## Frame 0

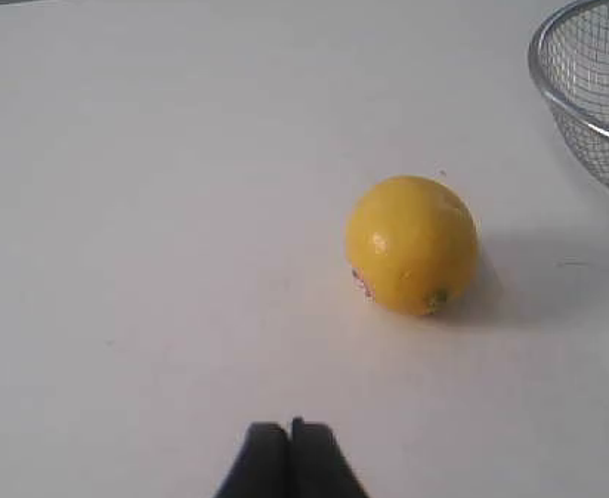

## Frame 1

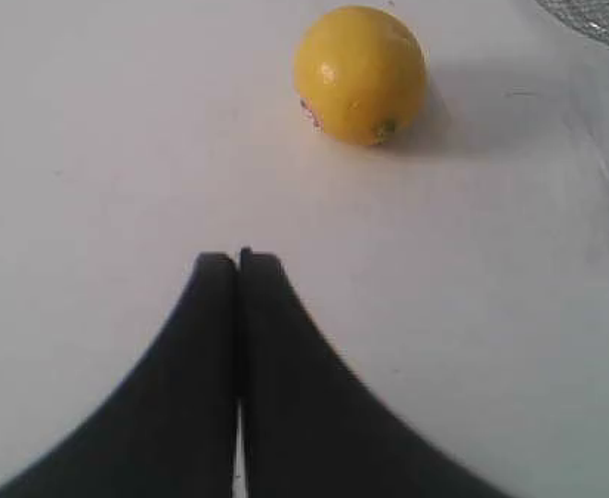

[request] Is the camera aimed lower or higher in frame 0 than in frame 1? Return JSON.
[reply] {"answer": "higher"}
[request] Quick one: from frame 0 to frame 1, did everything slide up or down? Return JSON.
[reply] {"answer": "up"}
